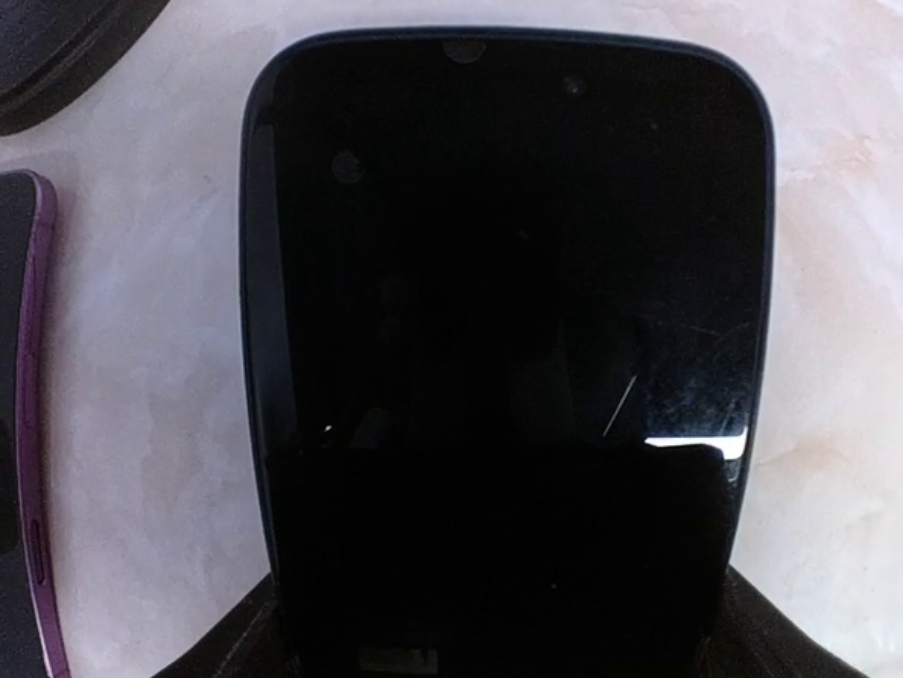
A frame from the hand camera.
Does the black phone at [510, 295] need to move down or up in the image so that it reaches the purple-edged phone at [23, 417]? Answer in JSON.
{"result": "down"}
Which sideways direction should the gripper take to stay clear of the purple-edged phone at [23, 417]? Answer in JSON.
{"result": "right"}
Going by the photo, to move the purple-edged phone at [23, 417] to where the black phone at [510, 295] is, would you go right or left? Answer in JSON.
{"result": "right"}
